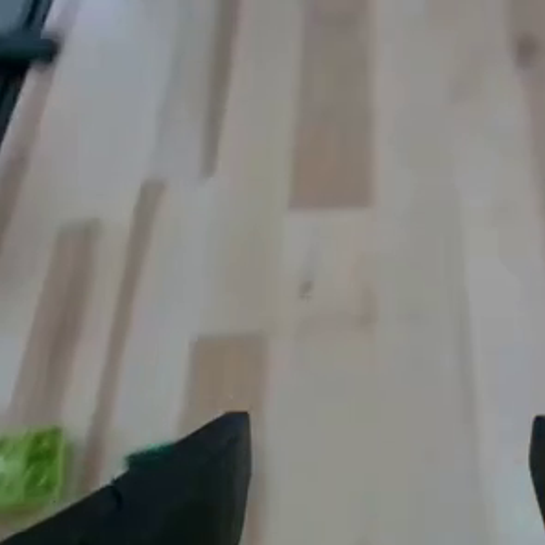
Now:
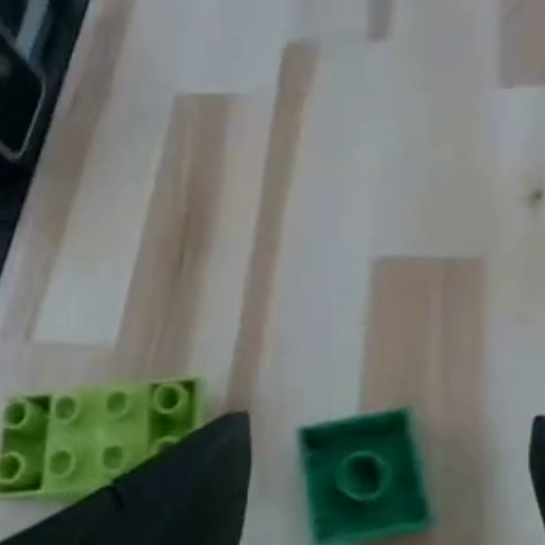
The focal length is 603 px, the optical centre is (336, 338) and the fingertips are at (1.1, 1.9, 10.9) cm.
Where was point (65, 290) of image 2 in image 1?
out of view
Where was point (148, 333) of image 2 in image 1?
[33, 396]
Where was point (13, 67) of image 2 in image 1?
out of view
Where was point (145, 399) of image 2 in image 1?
[22, 442]
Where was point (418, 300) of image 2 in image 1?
[222, 366]
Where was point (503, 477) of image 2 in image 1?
[272, 497]
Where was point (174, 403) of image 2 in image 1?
[40, 444]
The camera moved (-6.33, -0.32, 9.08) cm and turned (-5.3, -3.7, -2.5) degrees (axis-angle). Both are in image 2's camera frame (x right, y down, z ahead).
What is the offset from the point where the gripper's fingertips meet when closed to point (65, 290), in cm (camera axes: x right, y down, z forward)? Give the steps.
In image 1: out of view, so can't triangulate
Depth by eye ~ 22.3 cm
Right of the camera = (x - centre x) * depth / focal length = (65 - 336) * 22.3 / 603 = -10.0 cm
Down from the camera = (y - centre y) * depth / focal length = (290 - 338) * 22.3 / 603 = -1.8 cm
Offset = (right, down, depth) - fingertips = (-10.0, -1.8, 22.3) - (1.1, 1.9, 10.9) = (-11.1, -3.7, 11.4) cm
Between the fingers? no
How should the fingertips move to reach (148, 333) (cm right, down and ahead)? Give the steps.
In image 1: (33, 396)
Lens distortion: small
Corrected for the turn = (33, 396) rotated by (5.3, 3.7, 2.5) degrees = (80, 327)
Disparity in x = 80 - 148 = -68 px
Pixels from centre = 80 - 336 = -256 px
Depth = (focal length * move right - pixels from centre * move ahead) / disparity = (603 * (-6.33) - (-256) * 9.08) / (-68) = (-3816.99 - (-2324.48)) / (-68) = -1492.51 / (-68) = 21.9 cm
Right of the camera = (x - centre x) * depth / focal length = (148 - 336) * 21.9 / 603 = -6.8 cm
Down from the camera = (y - centre y) * depth / focal length = (333 - 338) * 21.9 / 603 = -0.2 cm
Offset = (right, down, depth) - fingertips = (-6.8, -0.2, 21.9) - (1.1, 1.9, 10.9) = (-7.9, -2.1, 11.0) cm
Between the fingers? no
